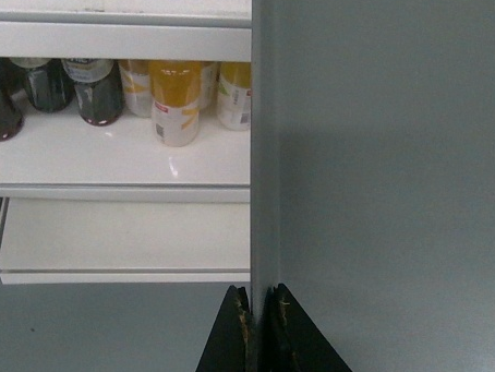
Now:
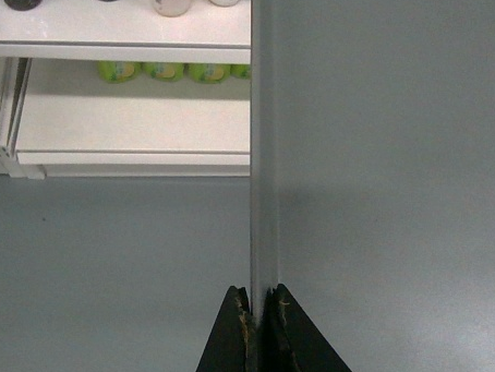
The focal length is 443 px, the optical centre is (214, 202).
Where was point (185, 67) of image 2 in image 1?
hidden
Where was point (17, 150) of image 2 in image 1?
[0, 269]
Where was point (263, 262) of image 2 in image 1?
on the gripper
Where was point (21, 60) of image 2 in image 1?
hidden
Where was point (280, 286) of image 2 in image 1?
on the gripper
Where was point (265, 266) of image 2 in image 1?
on the gripper
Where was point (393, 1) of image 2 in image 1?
out of view
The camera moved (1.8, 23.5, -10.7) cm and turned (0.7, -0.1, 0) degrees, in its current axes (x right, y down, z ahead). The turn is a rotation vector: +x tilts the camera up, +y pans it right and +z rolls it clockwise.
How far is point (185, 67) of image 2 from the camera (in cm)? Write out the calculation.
Match in image 1: hidden, so can't triangulate
Depth ~ 96.8 cm
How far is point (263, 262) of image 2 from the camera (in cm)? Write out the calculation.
Match in image 1: it moves with the camera, so can't triangulate
Depth ~ 9.5 cm
